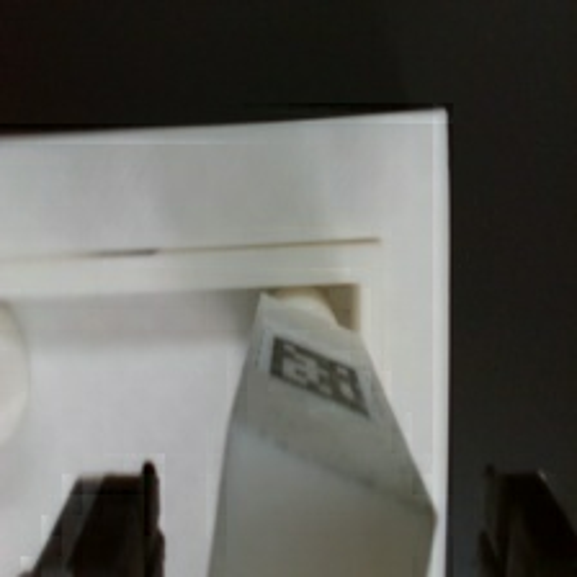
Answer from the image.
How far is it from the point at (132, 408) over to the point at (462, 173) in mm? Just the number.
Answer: 128
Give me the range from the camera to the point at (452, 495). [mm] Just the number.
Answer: 155
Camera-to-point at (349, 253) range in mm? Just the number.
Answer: 120
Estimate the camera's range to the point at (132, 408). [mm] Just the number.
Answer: 148
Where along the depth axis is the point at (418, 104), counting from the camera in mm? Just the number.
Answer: 145
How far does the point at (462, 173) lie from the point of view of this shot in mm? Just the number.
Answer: 147
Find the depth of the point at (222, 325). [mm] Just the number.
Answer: 146
